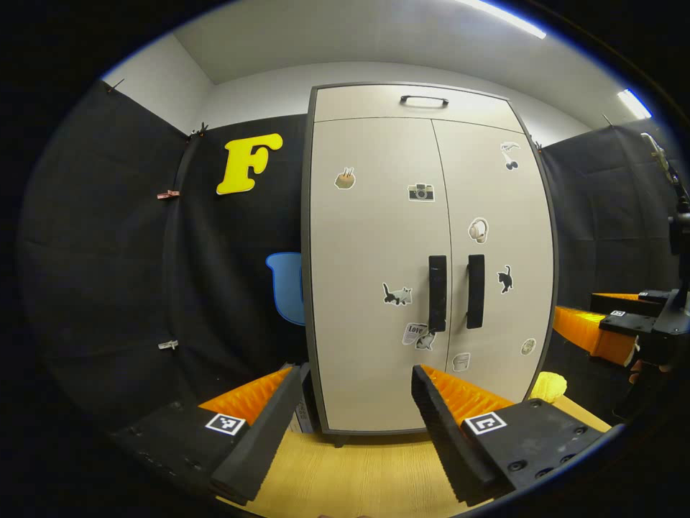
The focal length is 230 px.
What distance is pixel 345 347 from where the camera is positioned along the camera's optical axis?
41.0 cm

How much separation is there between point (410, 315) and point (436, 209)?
0.227 meters

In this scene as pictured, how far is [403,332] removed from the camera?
397 millimetres

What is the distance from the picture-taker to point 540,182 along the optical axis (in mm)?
356

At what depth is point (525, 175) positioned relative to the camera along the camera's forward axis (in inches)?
14.37

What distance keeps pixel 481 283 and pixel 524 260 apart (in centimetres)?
14.2

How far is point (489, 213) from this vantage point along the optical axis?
1.241 ft

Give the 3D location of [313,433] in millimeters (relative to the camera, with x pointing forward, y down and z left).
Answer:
(533, 636, 111)

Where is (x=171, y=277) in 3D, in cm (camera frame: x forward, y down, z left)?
(77.8, 8.5, 74.5)

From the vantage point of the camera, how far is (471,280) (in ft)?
1.127

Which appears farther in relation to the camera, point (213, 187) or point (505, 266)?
point (213, 187)

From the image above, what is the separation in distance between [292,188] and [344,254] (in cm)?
57.0

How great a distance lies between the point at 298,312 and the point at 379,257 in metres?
0.536

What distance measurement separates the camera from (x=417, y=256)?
1.299ft

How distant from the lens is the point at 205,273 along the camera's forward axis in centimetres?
81.9

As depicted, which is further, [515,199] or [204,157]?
[204,157]
